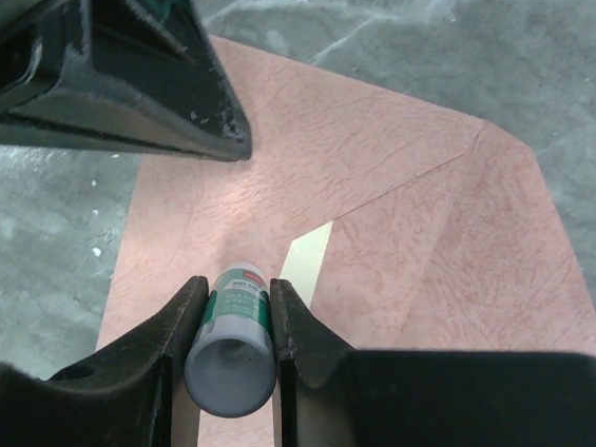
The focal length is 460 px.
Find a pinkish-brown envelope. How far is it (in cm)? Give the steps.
Pixel: (450, 274)
Opposite edges: (134, 192), (552, 202)
Size in the image = sqrt((552 - 134)**2 + (202 - 192)**2) = 418 px
Physical size ~ 14.9 cm
Depth = focal length * physical size / size in the image = 460 * 14.9 / 418 = 16.4 cm
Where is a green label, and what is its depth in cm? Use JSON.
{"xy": [239, 297], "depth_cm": 12.3}
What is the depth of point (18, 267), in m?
0.174
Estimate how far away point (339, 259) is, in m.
0.168
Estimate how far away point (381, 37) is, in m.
0.150
